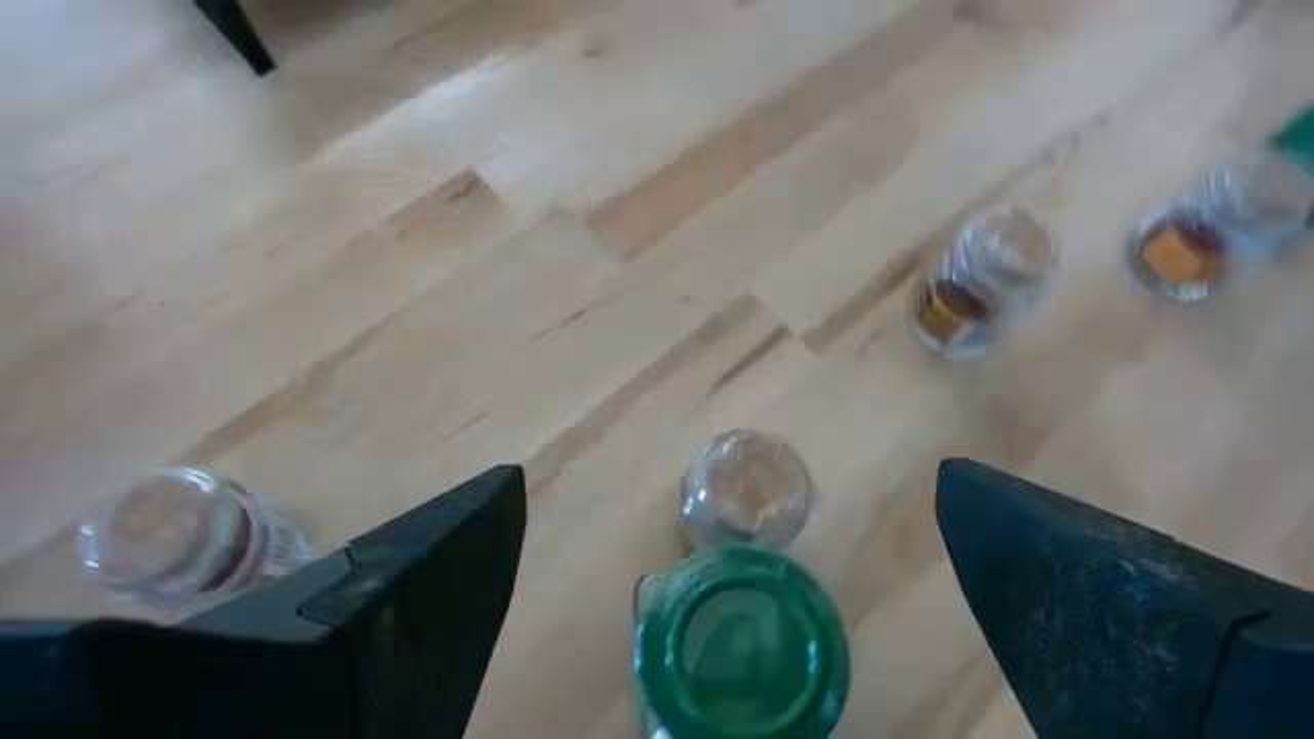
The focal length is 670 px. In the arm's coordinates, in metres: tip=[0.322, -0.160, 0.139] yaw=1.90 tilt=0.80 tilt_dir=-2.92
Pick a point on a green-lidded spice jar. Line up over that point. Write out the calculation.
Green-lidded spice jar: at (738, 637)
Where the gripper would land: (686, 543)
Offset right in the image ≈ 0.010 m
Offset up in the image ≈ -0.019 m
Image right, in the arm's axes = (cos(yaw), sin(yaw)) = (cos(1.90), sin(1.90)) = (-0.323, 0.946)
Image up, in the arm's axes = (-sin(yaw), cos(yaw)) = (-0.946, -0.323)
Move = offset right × image right + offset up × image up = 0.010 × (-0.323, 0.946) + (-0.019) × (-0.946, -0.323) = (0.015, 0.016) m
New position = tip + move = (0.322, -0.160) + (0.015, 0.016) = (0.337, -0.144) m
Distance to move = √(0.015² + 0.016²) = 0.022 m
Lined up before moving (within 0.02 m)? 0.022 ≥ 0.02, so no
